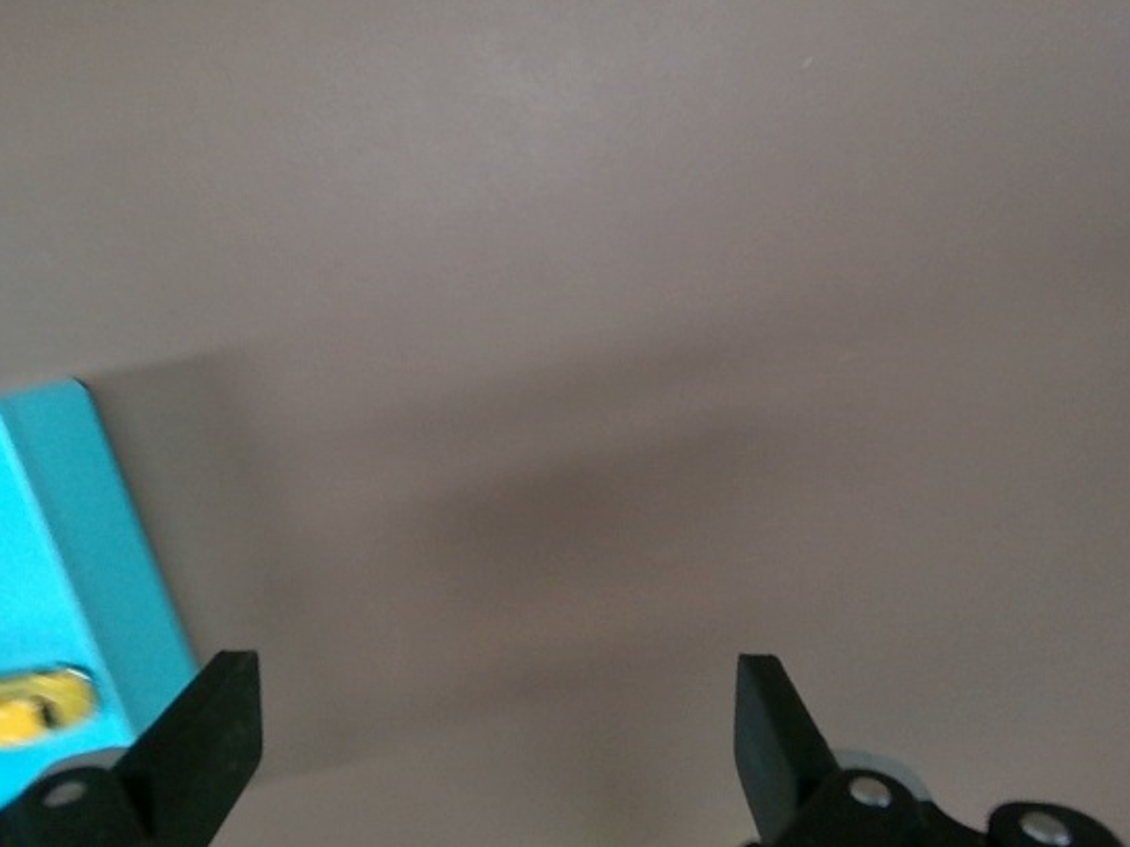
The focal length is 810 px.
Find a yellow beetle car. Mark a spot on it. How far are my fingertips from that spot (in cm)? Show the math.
Where the fingertips would meet: at (502, 668), depth ~ 16.4 cm
Yellow beetle car: at (13, 708), depth ~ 58.2 cm
Ahead = object depth - fingertip depth = 58.2 - 16.4 = 41.8 cm
Right of the fingertips ~ -38.3 cm
Down from the fingertips ~ 19.0 cm
Distance = sqrt(ahead**2 + right**2 + down**2) = sqrt(41.8**2 + (-38.3)**2 + 19.0**2) = 59.8 cm
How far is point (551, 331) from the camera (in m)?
0.557
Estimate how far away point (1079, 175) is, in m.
0.532
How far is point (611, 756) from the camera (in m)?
0.621
